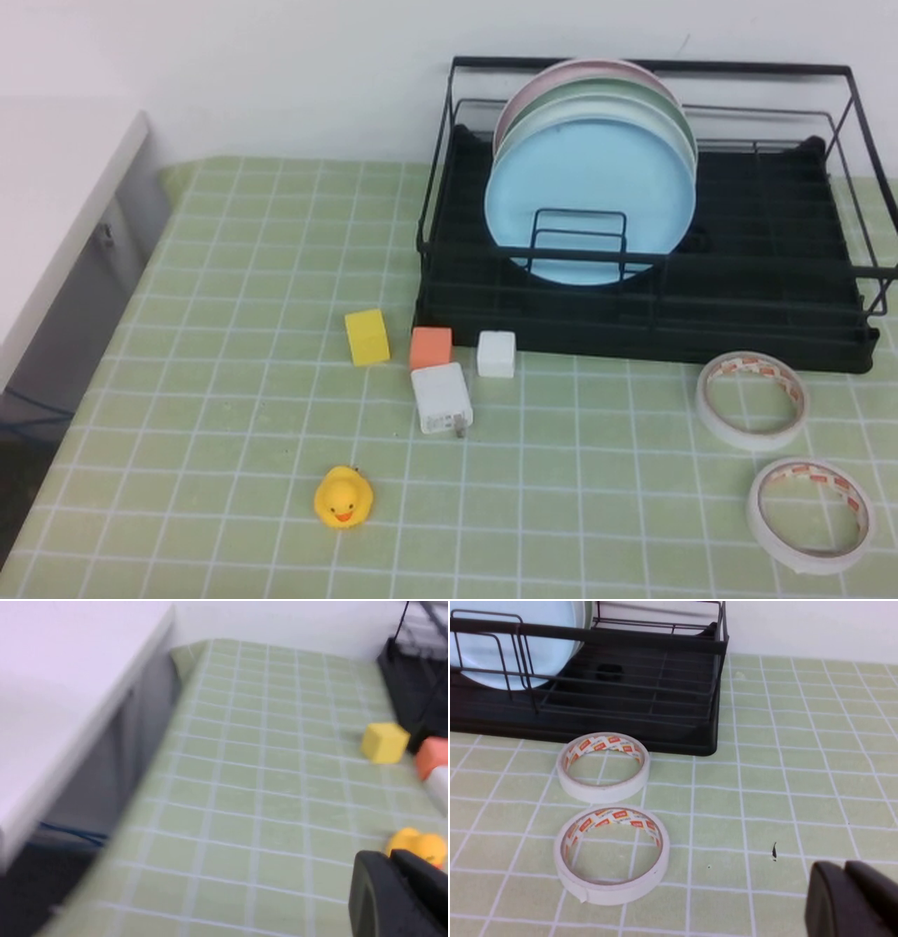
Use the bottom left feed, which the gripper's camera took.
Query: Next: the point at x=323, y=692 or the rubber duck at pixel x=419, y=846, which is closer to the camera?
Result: rubber duck at pixel x=419, y=846
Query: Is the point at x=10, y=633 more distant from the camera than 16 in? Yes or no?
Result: yes
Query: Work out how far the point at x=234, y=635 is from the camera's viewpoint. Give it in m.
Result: 0.787
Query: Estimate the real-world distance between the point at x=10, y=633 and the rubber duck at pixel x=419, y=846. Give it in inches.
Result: 23.8
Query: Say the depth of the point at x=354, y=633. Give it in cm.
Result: 74.6
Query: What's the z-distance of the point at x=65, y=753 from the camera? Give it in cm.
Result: 42.2
